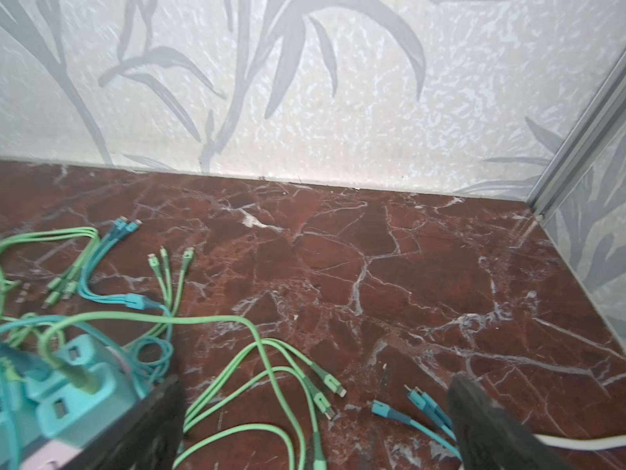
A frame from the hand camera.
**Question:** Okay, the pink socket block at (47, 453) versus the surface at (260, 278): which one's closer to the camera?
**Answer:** The pink socket block at (47, 453) is nearer.

